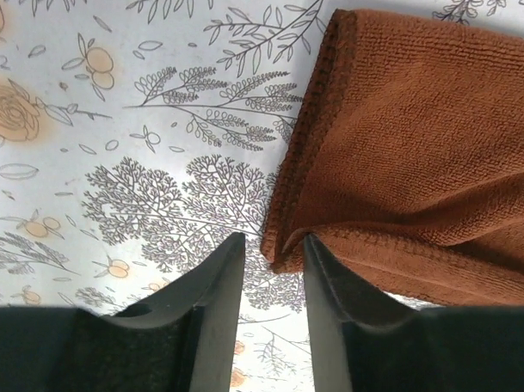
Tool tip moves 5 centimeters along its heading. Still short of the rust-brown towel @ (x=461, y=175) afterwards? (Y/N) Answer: N
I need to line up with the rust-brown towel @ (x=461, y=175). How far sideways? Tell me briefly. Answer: Relative to the jaws, the side-to-side position of the rust-brown towel @ (x=461, y=175) is 3.1 inches right.
